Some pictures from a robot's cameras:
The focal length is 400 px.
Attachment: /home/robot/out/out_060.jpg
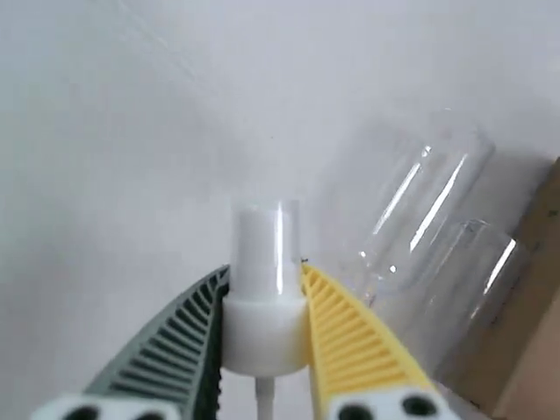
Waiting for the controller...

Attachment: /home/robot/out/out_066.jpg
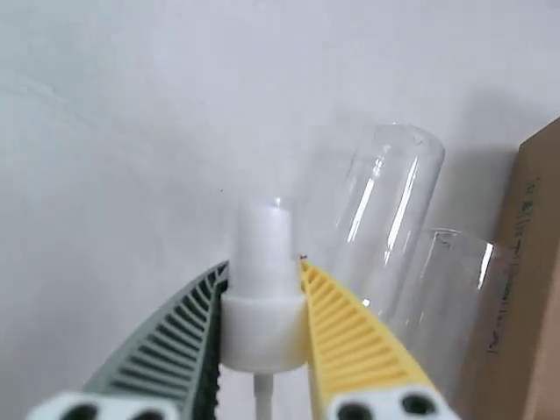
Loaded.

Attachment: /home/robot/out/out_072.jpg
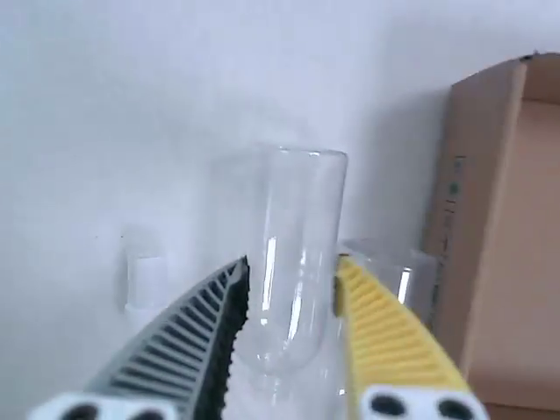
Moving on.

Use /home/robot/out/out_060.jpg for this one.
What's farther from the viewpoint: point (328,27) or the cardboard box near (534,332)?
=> point (328,27)
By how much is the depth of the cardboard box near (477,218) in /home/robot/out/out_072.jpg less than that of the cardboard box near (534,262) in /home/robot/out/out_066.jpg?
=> 2.8 cm
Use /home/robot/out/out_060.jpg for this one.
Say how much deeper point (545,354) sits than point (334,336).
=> 12.3 cm
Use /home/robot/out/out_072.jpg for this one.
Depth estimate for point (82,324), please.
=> 19.6 cm
